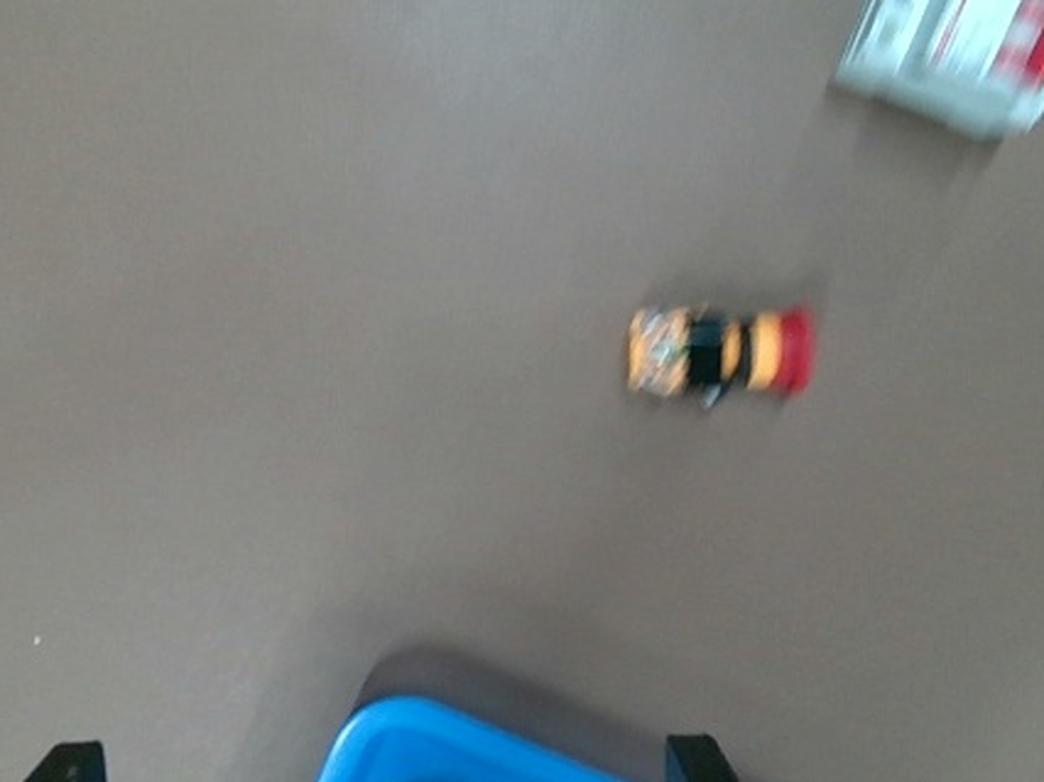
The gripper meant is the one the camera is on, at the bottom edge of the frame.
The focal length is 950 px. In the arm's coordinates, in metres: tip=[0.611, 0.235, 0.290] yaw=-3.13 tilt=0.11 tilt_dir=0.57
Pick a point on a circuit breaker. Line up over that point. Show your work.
Circuit breaker: pixel (957, 42)
Spot straight below the gripper: (476, 429)
Error right in the image ≈ 0.184 m
Error up in the image ≈ 0.159 m
Image right, in the arm's axes = (cos(yaw), sin(yaw)) = (cos(-3.13), sin(-3.13)) = (-1.000, -0.012)
Image up, in the arm's axes = (-sin(yaw), cos(yaw)) = (0.012, -1.000)
Move = error right * image right + error up * image up = 0.184 * (-1.000, -0.012) + 0.159 * (0.012, -1.000) = (-0.182, -0.161) m
Goal = tip + move = (0.611, 0.235) + (-0.182, -0.161) = (0.429, 0.074) m
Distance to move = sqrt((-0.182)^2 + (-0.161)^2) = 0.243 m
Lined up before the move (within 0.02 m)? 0.243 >= 0.02, so no
